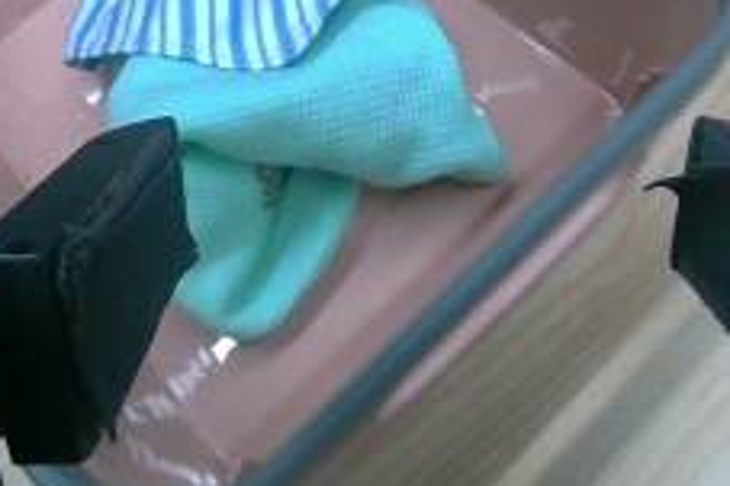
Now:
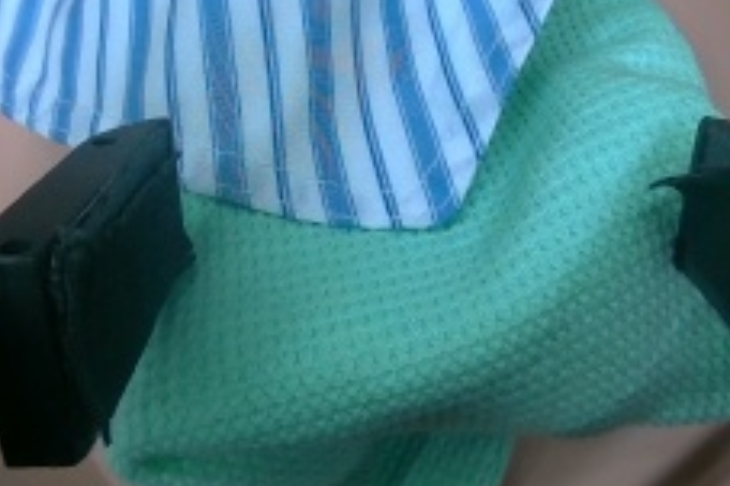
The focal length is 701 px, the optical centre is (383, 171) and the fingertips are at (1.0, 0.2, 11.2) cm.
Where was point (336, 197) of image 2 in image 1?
[239, 59]
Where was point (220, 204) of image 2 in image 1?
[181, 60]
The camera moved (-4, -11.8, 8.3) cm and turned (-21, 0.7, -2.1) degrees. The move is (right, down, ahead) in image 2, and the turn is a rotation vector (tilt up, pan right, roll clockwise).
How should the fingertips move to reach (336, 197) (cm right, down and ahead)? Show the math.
Match in image 1: (239, 59)
Lens distortion: small
With the camera's turn undone = (239, 59) rotated by (21, -0.7, 2.1) degrees = (219, -242)
Shift in y = -242 - 197 = -439 px
Pixels from centre = -242 - 171 = -413 px
Depth = (focal length * move down - pixels from centre * move ahead) / shift = (701 * (-11.8) - (-413) * 8.3) / (-439) = (-8271.8 - (-3427.9)) / (-439) = -4843.9 / (-439) = 11.0 cm
Right of the camera = (x - centre x) * depth / focal length = (336 - 383) * 11.0 / 701 = -0.7 cm
Down from the camera = (y - centre y) * depth / focal length = (197 - 171) * 11.0 / 701 = 0.4 cm
Offset = (right, down, depth) - fingertips = (-0.7, 0.4, 11.0) - (1.0, 0.2, 11.2) = (-1.7, 0.2, -0.2) cm
Between the fingers? yes
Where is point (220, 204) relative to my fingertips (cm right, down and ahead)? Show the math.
Match in image 1: (181, 60)
Lens distortion: small
With the camera's turn undone = (181, 60) rotated by (21, -0.7, 2.1) degrees = (152, -244)
Shift in y = -244 - 204 = -448 px
Pixels from centre = -244 - 171 = -415 px
Depth = (focal length * move down - pixels from centre * move ahead) / shift = (701 * (-11.8) - (-415) * 8.3) / (-448) = (-8271.8 - (-3444.5)) / (-448) = -4827.3 / (-448) = 10.8 cm
Right of the camera = (x - centre x) * depth / focal length = (220 - 383) * 10.8 / 701 = -2.5 cm
Down from the camera = (y - centre y) * depth / focal length = (204 - 171) * 10.8 / 701 = 0.5 cm
Offset = (right, down, depth) - fingertips = (-2.5, 0.5, 10.8) - (1.0, 0.2, 11.2) = (-3.5, 0.3, -0.4) cm
Between the fingers? maybe
